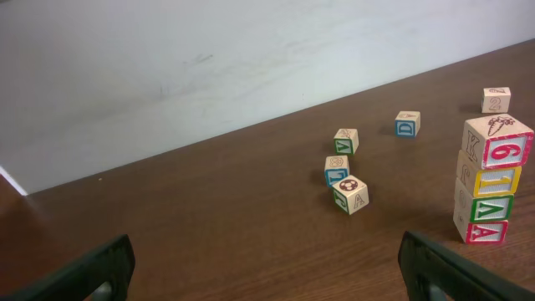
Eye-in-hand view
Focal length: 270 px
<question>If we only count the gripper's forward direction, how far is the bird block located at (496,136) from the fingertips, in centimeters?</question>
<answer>Close to 10.8 cm.</answer>
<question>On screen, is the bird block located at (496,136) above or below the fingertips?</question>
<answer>In the picture, the bird block located at (496,136) is above the fingertips.</answer>
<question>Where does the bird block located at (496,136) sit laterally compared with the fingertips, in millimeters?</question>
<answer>Should be 165 mm to the right.</answer>
